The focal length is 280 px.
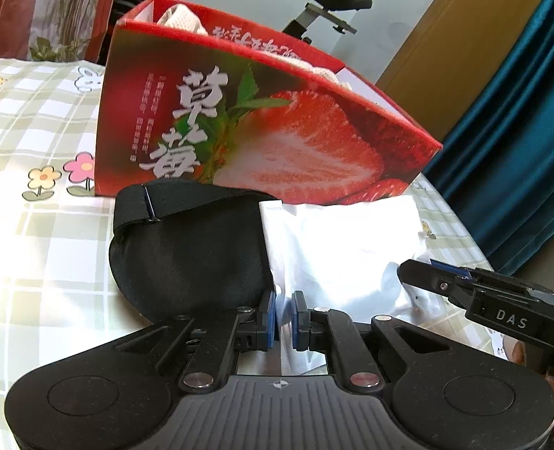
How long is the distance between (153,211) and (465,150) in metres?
1.000

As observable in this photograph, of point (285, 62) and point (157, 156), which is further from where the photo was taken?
point (157, 156)

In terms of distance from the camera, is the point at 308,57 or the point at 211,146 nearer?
the point at 211,146

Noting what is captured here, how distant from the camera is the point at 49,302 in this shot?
4.69 inches

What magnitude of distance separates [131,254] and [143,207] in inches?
0.93

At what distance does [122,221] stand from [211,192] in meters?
0.049

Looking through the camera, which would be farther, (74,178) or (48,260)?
(74,178)

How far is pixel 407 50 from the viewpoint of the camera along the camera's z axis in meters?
0.620

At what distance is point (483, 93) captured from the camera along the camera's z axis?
0.653 meters

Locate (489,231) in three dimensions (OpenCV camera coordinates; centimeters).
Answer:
(61.6, 1.6, 65.0)

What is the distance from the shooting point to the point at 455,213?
2.593 feet

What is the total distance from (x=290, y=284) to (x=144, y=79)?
14.4 cm

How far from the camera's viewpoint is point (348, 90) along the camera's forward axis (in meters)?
0.180

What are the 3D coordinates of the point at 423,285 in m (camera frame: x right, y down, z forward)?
(0.109, 0.044, 0.186)

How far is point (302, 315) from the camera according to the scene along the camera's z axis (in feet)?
0.354

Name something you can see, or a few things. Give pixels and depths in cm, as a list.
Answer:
- black eye mask (188, 250): 13.8 cm

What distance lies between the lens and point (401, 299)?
0.663ft

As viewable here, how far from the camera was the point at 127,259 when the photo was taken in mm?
126
